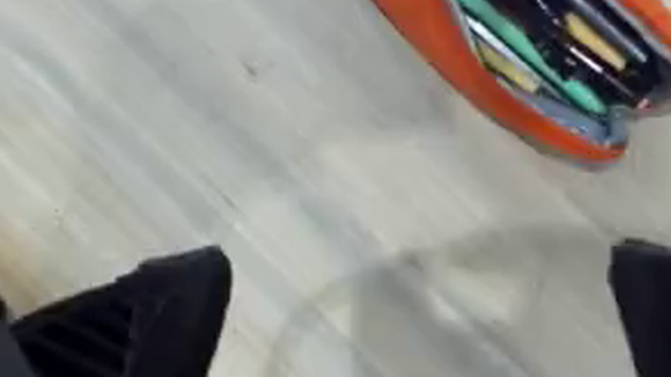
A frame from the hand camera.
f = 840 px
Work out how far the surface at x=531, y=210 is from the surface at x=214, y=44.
about 20.3 cm

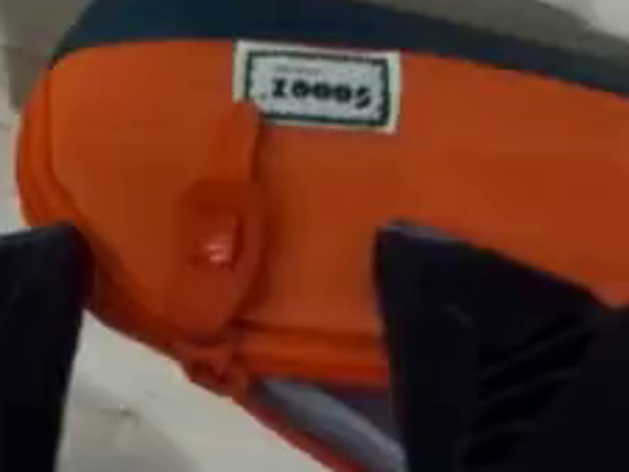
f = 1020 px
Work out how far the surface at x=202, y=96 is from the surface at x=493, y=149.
about 6.5 cm

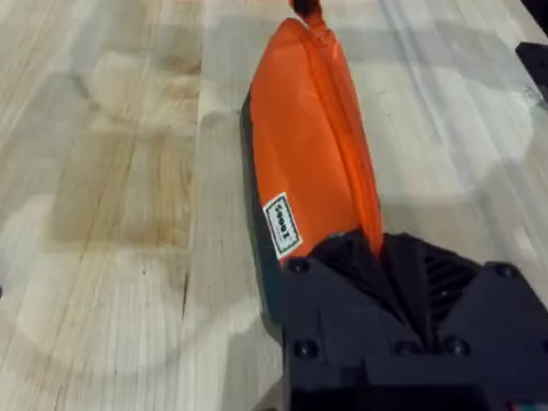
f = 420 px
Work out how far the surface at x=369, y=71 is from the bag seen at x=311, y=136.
about 24.3 cm

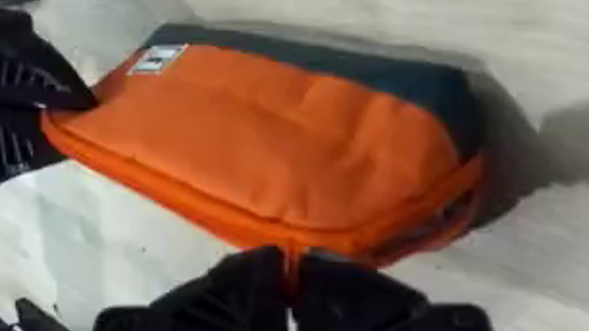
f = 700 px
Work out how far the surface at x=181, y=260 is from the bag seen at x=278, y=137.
about 24.9 cm

